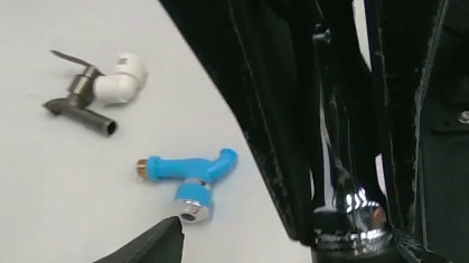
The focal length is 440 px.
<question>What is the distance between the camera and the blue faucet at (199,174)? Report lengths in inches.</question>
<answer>18.1 in</answer>
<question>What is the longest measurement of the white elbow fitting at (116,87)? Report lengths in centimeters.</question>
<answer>7.2 cm</answer>
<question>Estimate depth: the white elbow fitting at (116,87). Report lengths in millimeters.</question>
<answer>525 mm</answer>
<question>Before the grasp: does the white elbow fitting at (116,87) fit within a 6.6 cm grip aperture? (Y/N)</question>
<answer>Y</answer>
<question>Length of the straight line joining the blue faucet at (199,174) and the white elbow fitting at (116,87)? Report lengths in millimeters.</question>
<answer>166 mm</answer>
